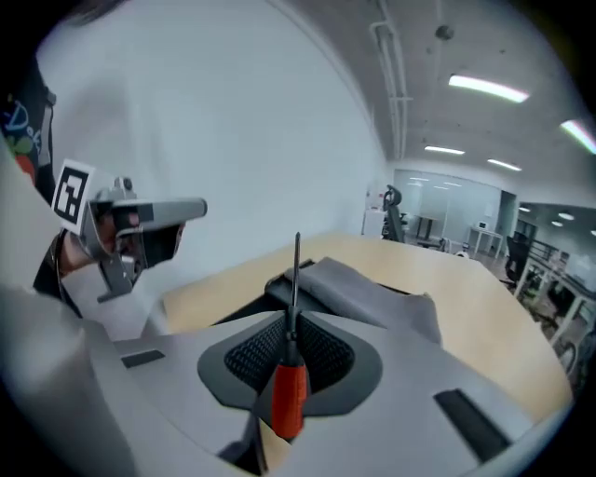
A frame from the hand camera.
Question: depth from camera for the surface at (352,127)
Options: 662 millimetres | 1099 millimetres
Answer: 1099 millimetres

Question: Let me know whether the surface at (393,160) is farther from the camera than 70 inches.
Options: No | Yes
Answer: Yes

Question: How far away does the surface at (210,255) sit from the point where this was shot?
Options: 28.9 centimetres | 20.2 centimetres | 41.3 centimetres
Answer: 41.3 centimetres

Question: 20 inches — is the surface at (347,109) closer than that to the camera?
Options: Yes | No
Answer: No

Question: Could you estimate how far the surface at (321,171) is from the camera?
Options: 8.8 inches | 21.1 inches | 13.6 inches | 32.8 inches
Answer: 32.8 inches

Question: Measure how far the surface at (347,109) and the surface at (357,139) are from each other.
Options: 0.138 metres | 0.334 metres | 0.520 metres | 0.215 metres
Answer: 0.334 metres

